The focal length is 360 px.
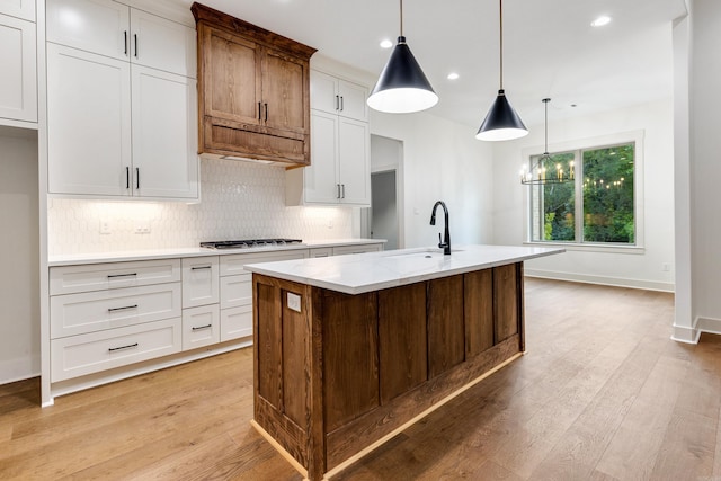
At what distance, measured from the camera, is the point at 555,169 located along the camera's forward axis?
7004 millimetres

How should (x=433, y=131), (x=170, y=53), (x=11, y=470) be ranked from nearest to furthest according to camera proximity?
1. (x=11, y=470)
2. (x=170, y=53)
3. (x=433, y=131)

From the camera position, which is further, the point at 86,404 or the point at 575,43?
the point at 575,43

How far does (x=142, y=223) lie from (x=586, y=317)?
16.3 feet

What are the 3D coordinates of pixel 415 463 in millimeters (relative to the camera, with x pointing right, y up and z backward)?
(267, -1089, -1734)

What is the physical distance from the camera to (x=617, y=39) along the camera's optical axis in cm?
376

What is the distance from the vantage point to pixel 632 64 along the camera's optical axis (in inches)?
172

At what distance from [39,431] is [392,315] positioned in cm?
213

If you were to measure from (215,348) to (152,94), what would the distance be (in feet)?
7.44

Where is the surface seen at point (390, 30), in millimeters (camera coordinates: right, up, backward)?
(297, 2087, -3539)

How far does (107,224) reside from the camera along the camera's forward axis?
3.06m

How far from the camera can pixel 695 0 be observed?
3586mm

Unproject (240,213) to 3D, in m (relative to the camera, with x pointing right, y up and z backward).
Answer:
(-1.31, 0.29, -3.87)

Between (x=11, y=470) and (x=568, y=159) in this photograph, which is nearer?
(x=11, y=470)

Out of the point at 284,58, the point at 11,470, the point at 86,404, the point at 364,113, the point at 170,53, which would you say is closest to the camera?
the point at 11,470

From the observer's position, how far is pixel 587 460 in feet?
5.71

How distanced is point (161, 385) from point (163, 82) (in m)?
2.44

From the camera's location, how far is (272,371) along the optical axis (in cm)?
194

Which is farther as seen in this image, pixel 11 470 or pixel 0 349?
pixel 0 349

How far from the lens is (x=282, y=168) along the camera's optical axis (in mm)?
4172

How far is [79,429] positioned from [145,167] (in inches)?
75.1

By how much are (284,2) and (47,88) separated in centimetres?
189

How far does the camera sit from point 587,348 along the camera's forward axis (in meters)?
3.26
